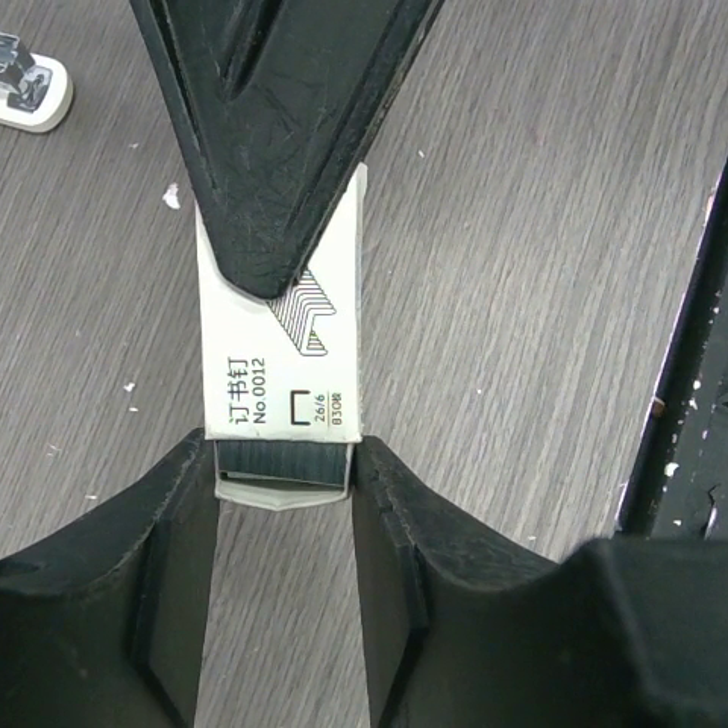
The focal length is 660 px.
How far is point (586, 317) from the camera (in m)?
0.23
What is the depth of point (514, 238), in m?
0.24
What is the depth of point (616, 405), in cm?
22.9
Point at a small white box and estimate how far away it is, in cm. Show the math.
Pixel: (278, 345)
Edges: (202, 337), (357, 337)
Size in the image = 357 - 202 = 155 px
Actual size ≈ 3.0 cm
Distance from the camera = focal length × actual size / size in the image = 660 × 3.0 / 155 = 12.8 cm
